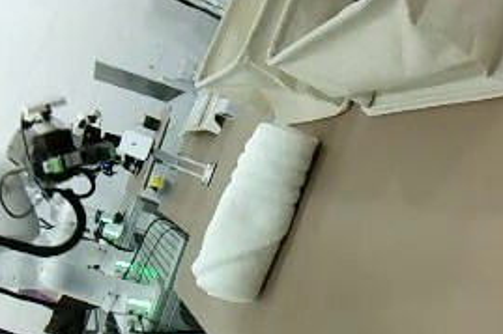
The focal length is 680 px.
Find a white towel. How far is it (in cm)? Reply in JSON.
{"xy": [257, 206], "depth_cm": 74.8}
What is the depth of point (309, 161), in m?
0.775
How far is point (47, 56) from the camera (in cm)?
430.7
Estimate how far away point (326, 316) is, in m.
0.605
